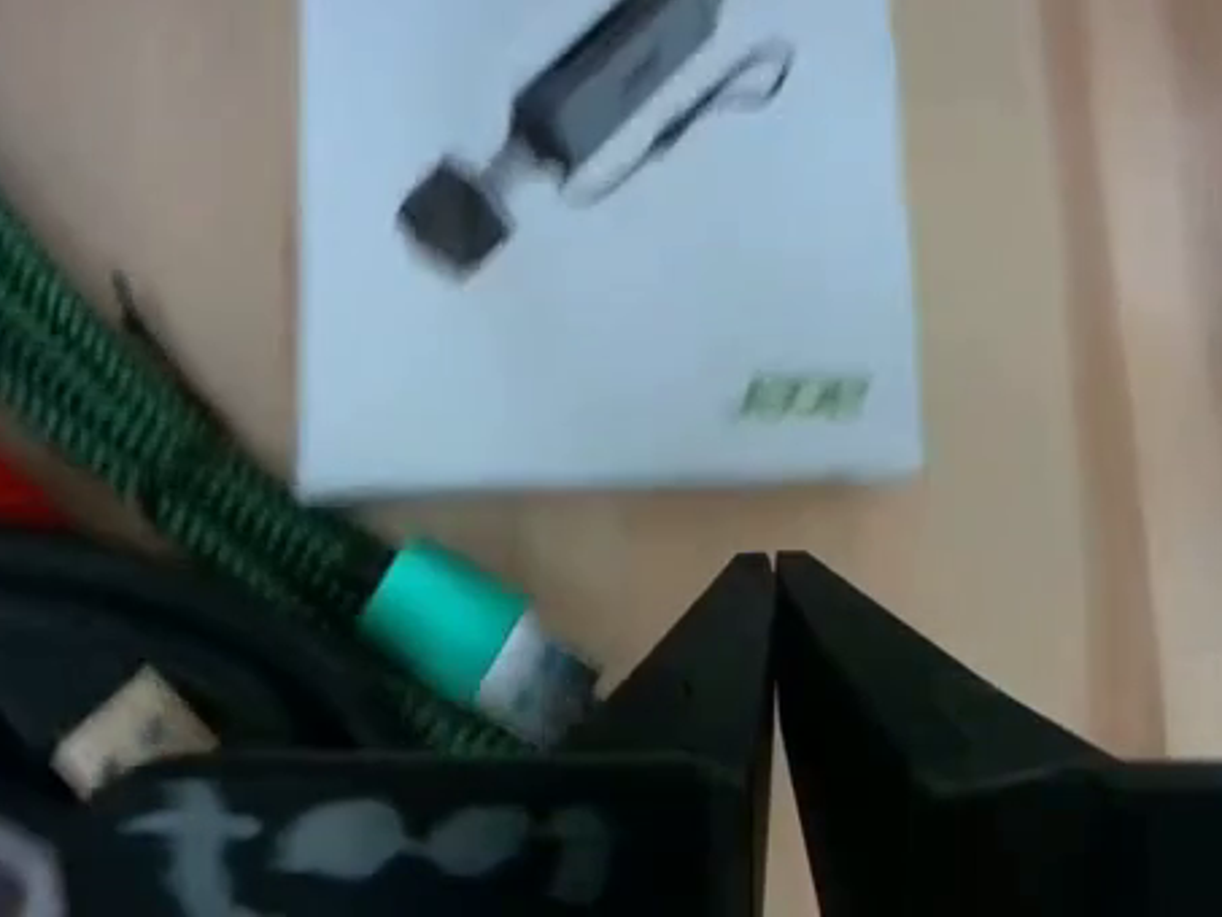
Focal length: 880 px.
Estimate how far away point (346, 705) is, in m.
0.107
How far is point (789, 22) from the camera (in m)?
0.139
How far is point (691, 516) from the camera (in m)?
0.129
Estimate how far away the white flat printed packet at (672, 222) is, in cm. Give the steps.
Physical size ≈ 9.0 cm
Opposite edges: (303, 222), (905, 222)
Apparent size = 905 - 303 = 602 px
Distance = focal length · physical size / apparent size = 880 · 9.0 / 602 = 13.2 cm
